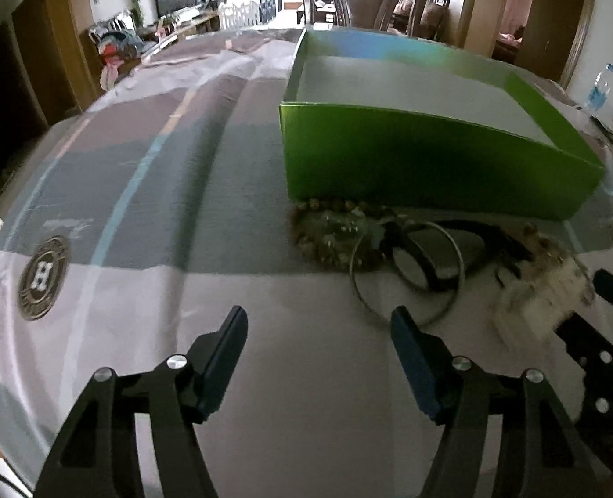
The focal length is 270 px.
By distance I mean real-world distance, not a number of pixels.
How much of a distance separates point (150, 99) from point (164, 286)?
0.31 metres

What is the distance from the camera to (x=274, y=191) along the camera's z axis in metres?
0.19

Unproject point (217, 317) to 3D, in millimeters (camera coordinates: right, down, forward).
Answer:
(-49, 38, 140)

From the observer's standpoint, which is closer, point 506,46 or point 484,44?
point 484,44

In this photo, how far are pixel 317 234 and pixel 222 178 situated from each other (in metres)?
0.09

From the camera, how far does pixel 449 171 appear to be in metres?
0.15

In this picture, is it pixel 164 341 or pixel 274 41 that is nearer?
pixel 164 341

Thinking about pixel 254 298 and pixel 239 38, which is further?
pixel 239 38

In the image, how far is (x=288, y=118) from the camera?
12.6 cm

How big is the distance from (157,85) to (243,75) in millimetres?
152

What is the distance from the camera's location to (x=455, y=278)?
14.8cm

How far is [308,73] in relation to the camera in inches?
9.64

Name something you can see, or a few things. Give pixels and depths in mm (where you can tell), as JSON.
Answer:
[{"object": "dark bead bracelet", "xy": [329, 234]}, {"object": "white link bracelet", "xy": [541, 295]}, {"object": "empty green box", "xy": [427, 164], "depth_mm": 144}, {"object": "black watch", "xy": [422, 261], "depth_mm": 144}, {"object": "thin metal bangle", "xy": [405, 278]}, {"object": "water bottle", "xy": [598, 89]}]

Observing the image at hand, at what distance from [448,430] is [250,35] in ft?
2.18

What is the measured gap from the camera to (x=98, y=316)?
5.34 inches

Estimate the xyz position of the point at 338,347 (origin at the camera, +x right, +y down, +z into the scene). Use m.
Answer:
(0.016, 0.050, 0.131)

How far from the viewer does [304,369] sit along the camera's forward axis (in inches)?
4.94

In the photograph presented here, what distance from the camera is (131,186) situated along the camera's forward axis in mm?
198
